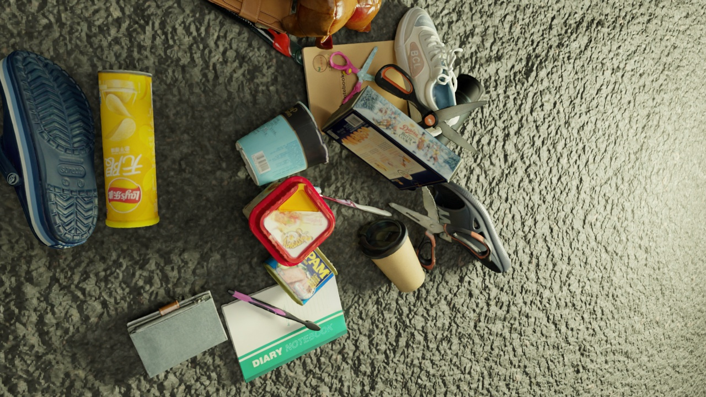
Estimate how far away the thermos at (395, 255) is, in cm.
94.9
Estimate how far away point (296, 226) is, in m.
0.75
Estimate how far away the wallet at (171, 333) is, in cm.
79.7
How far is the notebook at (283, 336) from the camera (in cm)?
90.0
